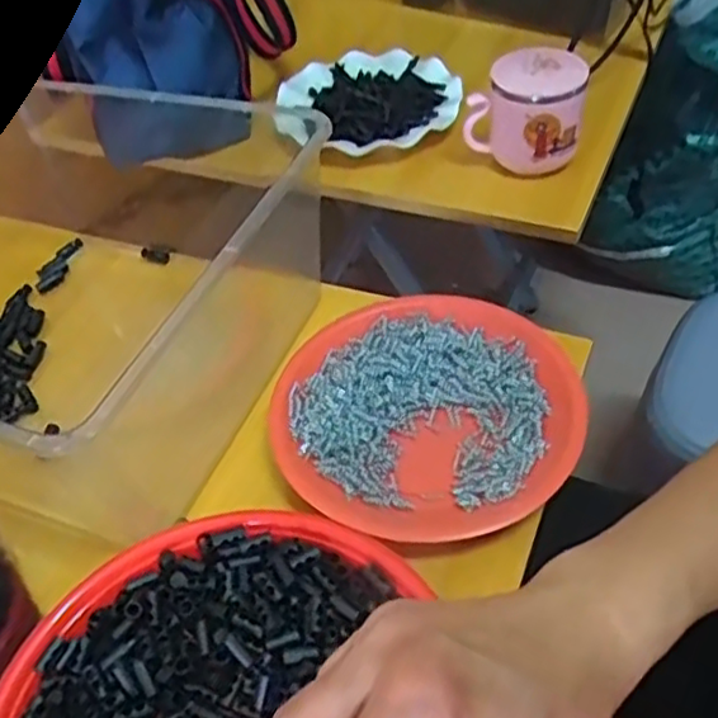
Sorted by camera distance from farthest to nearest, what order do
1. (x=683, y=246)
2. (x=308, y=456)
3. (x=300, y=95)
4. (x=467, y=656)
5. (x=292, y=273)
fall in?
(x=683, y=246)
(x=300, y=95)
(x=292, y=273)
(x=308, y=456)
(x=467, y=656)

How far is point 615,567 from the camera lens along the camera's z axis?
0.29 meters

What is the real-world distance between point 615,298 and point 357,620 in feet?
3.51

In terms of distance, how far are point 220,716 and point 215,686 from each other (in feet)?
0.05

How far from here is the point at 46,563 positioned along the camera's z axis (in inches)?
18.41

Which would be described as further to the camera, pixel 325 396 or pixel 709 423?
pixel 709 423

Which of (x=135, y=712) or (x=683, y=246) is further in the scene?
(x=683, y=246)

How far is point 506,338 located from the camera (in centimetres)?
52.4

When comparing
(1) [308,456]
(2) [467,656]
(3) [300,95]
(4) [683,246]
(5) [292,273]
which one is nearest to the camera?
(2) [467,656]

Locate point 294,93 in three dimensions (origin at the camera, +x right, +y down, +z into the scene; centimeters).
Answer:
(-6.6, -27.4, 77.9)

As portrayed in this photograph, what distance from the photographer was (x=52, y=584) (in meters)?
0.47

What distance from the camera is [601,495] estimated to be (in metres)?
0.53

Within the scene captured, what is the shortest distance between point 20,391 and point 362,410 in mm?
256

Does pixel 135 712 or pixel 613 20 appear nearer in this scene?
pixel 135 712

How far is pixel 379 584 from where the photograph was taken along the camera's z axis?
403mm

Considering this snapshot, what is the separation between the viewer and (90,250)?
66.1 centimetres

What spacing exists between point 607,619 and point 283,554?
198 millimetres

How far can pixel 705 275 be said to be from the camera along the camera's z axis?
123.9 centimetres

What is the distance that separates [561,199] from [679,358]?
23.5 centimetres

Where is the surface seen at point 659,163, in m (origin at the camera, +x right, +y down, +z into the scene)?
(0.432, -0.282, 1.088)

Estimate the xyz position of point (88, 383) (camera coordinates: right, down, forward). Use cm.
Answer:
(-20.2, 1.8, 56.4)

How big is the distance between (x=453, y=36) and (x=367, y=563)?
736 mm

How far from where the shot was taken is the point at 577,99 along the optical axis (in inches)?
24.94
